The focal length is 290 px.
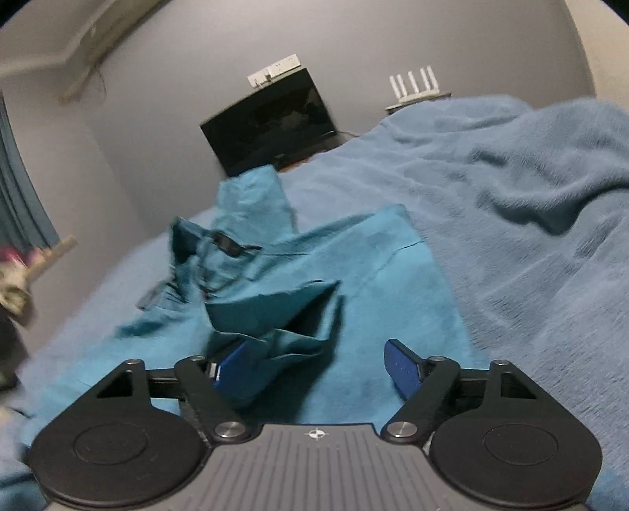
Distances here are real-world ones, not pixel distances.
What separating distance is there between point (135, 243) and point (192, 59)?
1556mm

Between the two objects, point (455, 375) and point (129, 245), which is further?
point (129, 245)

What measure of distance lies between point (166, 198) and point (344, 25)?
6.028ft

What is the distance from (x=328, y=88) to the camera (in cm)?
156.2

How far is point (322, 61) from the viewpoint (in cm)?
147.9

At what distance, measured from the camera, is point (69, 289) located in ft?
5.015

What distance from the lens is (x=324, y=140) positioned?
1.654 m

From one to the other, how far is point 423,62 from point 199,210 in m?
1.903

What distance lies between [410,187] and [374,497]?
44.9 centimetres

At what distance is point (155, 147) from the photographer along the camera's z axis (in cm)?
189.6

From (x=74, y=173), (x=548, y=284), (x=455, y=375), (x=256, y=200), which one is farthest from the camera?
(x=74, y=173)

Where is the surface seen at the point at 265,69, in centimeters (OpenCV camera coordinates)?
(-33.6, -127.5, 155.0)

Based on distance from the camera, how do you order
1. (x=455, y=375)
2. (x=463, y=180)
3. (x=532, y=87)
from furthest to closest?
(x=532, y=87) → (x=463, y=180) → (x=455, y=375)

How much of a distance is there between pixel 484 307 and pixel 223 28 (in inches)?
85.50

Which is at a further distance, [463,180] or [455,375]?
[463,180]

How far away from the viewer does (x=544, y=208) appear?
0.226m

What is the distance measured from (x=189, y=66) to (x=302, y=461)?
90.15 inches

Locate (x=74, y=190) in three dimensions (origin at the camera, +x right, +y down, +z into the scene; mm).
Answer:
(-1959, -627, 1687)

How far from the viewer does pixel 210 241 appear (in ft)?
1.511

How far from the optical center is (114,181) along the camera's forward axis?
81.08 inches

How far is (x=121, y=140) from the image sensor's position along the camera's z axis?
1.885 metres

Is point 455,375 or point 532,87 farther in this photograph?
point 532,87

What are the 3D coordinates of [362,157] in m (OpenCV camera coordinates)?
(0.108, -0.270, 0.671)
